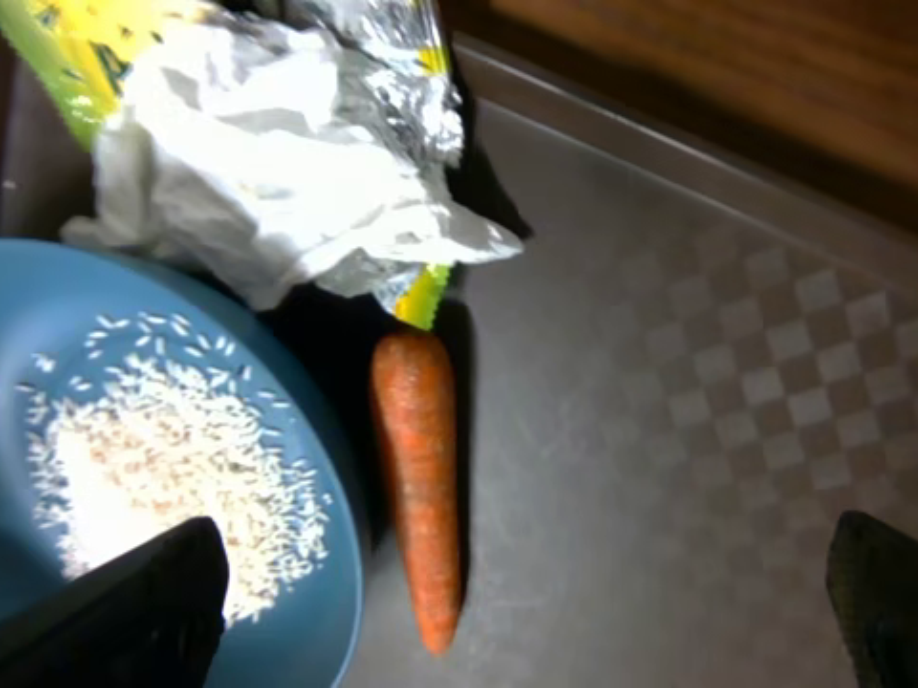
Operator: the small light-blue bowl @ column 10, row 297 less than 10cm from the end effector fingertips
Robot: no
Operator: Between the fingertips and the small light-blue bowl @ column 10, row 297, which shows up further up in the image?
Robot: the small light-blue bowl @ column 10, row 297
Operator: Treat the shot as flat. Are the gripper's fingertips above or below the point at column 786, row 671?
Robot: above
